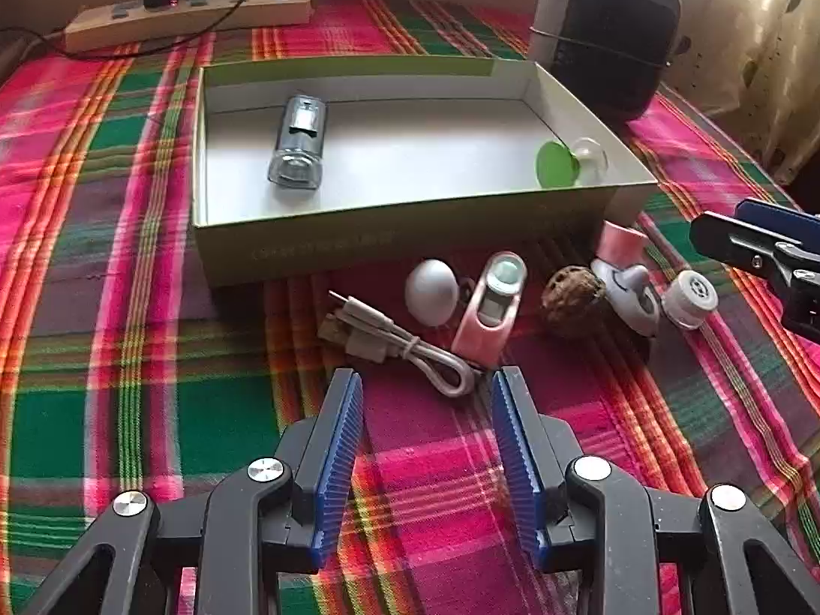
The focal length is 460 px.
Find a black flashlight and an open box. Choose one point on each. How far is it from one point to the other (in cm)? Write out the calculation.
Black flashlight: pixel (299, 147), depth ≈ 21.8 cm
Open box: pixel (427, 229), depth ≈ 20.0 cm
Offset in the image plane ≈ 7.6 cm
Depth offset = 21.8 - 20.0 = 1.8 cm
Straight-line distance = √(offset in the image plane² + depth offset²) = √(7.6² + 1.8²) = 7.8 cm
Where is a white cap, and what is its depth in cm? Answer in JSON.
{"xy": [689, 297], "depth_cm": 20.5}
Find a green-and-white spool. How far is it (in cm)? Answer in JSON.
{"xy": [566, 162], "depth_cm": 24.7}
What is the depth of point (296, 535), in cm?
6.7
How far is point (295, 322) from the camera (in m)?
0.18
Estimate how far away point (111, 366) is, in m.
0.15
